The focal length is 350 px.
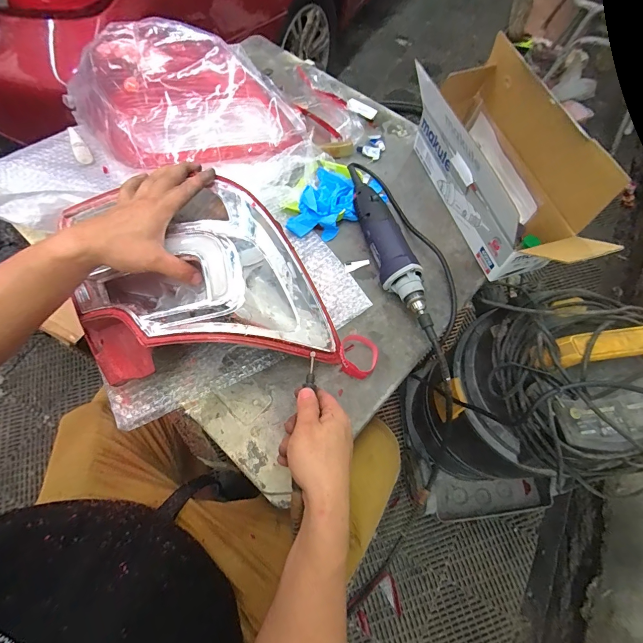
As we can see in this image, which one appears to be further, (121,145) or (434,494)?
(434,494)

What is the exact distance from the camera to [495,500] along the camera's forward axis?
0.904m

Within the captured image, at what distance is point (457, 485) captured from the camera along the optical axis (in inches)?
36.68

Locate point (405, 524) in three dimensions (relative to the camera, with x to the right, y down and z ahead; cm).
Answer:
(22.9, 55.5, 93.2)

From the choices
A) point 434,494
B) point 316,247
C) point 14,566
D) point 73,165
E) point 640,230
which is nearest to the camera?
point 14,566

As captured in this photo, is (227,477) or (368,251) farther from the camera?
(227,477)

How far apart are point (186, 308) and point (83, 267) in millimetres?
114

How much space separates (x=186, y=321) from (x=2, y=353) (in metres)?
0.185

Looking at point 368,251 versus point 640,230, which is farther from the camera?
point 640,230

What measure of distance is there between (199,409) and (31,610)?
240 mm

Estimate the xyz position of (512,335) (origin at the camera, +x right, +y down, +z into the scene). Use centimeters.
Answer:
(29.6, 2.1, 53.1)

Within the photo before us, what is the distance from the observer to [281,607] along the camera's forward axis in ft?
1.024

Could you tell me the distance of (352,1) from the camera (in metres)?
1.702

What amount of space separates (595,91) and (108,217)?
227.4 centimetres

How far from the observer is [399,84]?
5.888 ft

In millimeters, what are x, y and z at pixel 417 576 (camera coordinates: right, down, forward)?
(252, 667, 892)

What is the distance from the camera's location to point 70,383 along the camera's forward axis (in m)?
1.121

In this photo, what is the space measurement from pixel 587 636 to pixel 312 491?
1080 mm

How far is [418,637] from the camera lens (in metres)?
0.846

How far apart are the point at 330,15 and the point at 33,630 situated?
1.847m

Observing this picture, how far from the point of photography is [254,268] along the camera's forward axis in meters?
0.415

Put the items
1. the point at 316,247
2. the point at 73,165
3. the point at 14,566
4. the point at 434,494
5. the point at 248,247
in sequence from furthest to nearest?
1. the point at 434,494
2. the point at 73,165
3. the point at 316,247
4. the point at 248,247
5. the point at 14,566

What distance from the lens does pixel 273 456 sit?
17.19 inches
